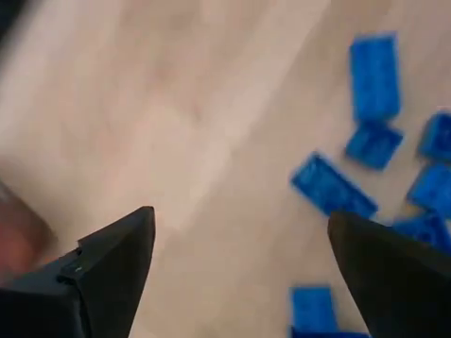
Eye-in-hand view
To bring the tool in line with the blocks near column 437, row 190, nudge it right.
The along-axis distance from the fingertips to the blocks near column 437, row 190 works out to 4.5in.
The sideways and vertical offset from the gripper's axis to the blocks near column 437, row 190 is 6.3in right and 1.4in down.
